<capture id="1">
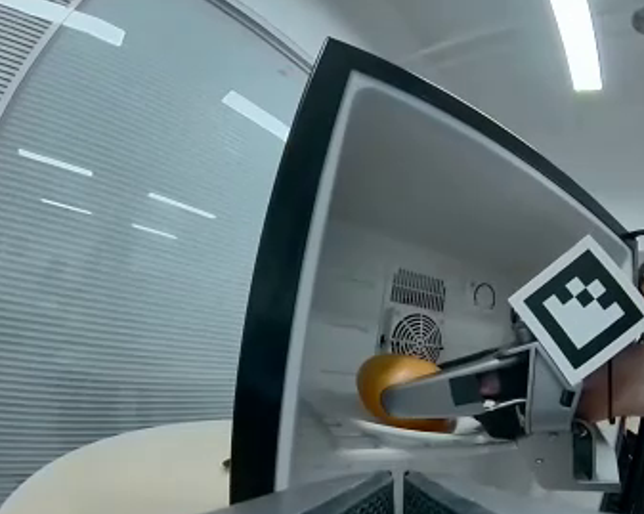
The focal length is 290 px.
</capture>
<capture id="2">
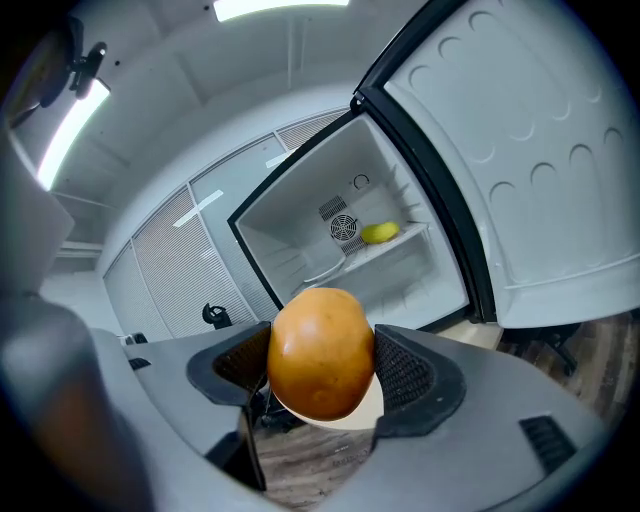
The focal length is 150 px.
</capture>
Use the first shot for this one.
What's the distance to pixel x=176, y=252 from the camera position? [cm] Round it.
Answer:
Pixel x=176, y=252 lies at roughly 103 centimetres from the camera.
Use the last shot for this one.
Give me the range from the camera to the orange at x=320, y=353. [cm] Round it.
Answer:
The orange at x=320, y=353 lies at roughly 6 centimetres from the camera.
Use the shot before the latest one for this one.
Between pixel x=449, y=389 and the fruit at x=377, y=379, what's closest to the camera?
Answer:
Of pixel x=449, y=389 and the fruit at x=377, y=379, the lower depth value goes to pixel x=449, y=389.
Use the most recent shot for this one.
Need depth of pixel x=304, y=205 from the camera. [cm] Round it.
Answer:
Measured from the camera, pixel x=304, y=205 is 47 centimetres away.
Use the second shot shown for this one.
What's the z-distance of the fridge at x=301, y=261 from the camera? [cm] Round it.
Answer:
The range from the camera to the fridge at x=301, y=261 is 50 centimetres.
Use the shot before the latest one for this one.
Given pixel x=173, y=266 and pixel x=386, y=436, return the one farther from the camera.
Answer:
Between pixel x=386, y=436 and pixel x=173, y=266, the one that lies farther from the camera is pixel x=173, y=266.
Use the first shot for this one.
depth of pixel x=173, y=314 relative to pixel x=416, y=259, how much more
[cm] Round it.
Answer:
Pixel x=173, y=314 is more remote from the camera than pixel x=416, y=259 by 61 centimetres.
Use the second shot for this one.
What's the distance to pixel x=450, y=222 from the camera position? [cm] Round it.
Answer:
The distance between the lens and pixel x=450, y=222 is 18 centimetres.
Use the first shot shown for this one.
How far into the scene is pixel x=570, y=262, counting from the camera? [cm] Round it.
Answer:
The scene depth at pixel x=570, y=262 is 13 centimetres.
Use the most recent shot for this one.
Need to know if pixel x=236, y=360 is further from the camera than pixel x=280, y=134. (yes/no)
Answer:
no
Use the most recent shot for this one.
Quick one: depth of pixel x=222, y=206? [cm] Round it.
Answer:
The scene depth at pixel x=222, y=206 is 130 centimetres.
